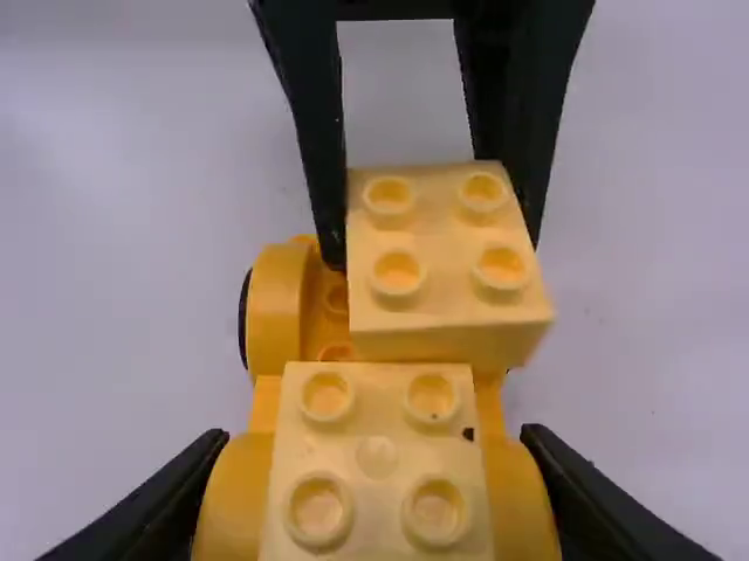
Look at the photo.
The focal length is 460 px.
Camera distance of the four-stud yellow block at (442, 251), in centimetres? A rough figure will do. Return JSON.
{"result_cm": 8}
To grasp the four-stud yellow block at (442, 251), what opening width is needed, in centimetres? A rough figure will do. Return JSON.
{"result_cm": 3}
